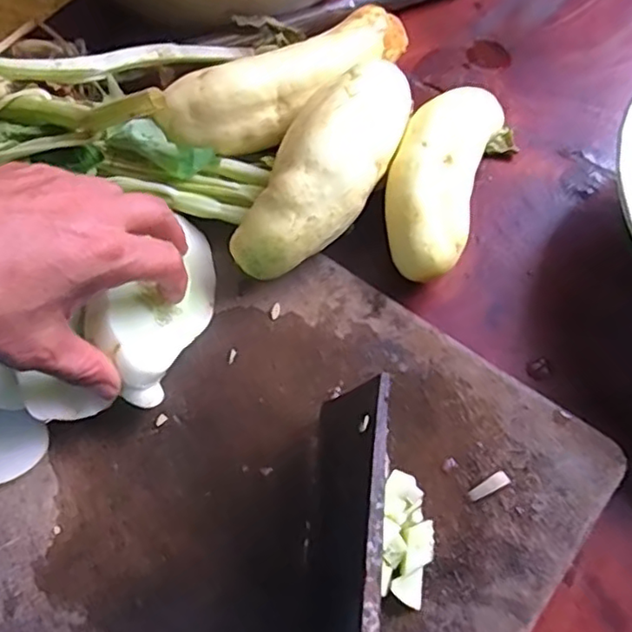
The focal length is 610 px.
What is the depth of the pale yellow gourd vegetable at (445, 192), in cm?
39.1
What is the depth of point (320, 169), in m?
0.340
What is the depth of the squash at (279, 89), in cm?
42.1
